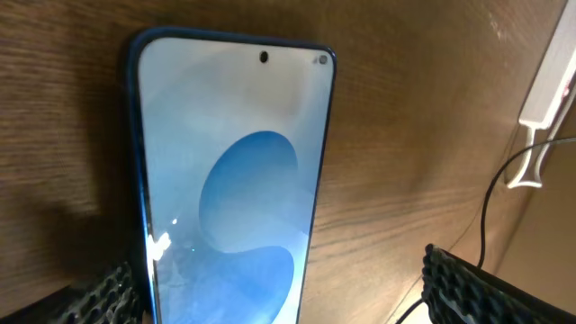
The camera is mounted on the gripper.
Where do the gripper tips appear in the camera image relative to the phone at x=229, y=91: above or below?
Below

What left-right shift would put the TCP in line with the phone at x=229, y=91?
Left 0.6 inches

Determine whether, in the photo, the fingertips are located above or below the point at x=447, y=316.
Above

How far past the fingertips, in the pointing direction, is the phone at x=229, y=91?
0.5 inches

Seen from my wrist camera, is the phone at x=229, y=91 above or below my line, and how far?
Up 2.1 inches

